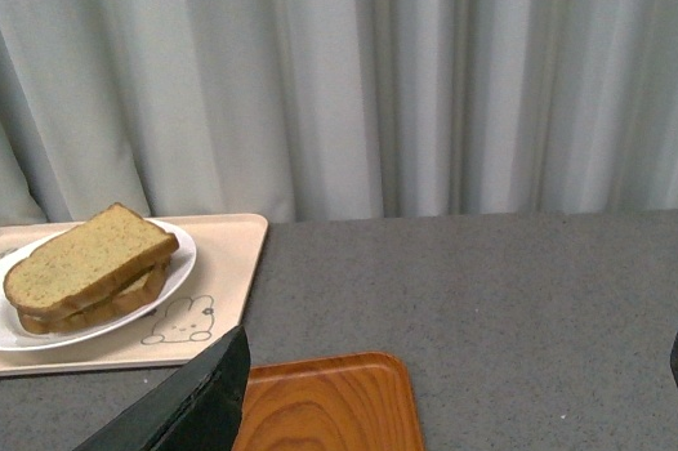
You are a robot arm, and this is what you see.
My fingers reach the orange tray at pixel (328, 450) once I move 0.070 metres to the left, 0.280 metres down and 0.178 metres forward.
